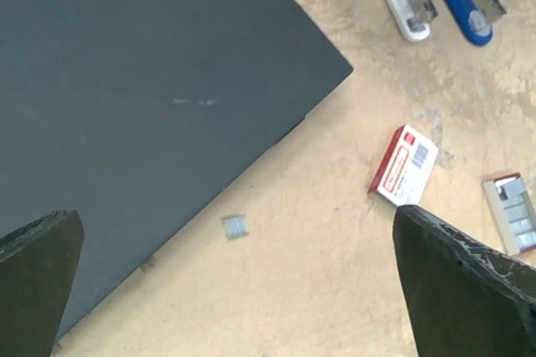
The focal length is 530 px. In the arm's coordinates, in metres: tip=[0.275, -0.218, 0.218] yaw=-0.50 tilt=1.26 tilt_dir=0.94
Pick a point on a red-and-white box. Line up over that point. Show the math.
Red-and-white box: pixel (404, 172)
Where the gripper would land: (118, 289)
Offset right in the picture ≈ 0.210 m
Offset up in the picture ≈ 0.098 m
Picture right, in the arm's axes = (cos(yaw), sin(yaw)) = (cos(-0.50), sin(-0.50)) = (0.878, -0.479)
Picture up, in the arm's axes = (-sin(yaw), cos(yaw)) = (0.479, 0.878)
Move = offset right × picture right + offset up × picture up = 0.210 × (0.878, -0.479) + 0.098 × (0.479, 0.878) = (0.231, -0.015) m
Target = tip + move = (0.275, -0.218) + (0.231, -0.015) = (0.506, -0.233) m
Length of the move = √(0.231² + (-0.015)²) = 0.231 m
Lined up before moving (within 0.02 m)? 0.231 ≥ 0.02, so no
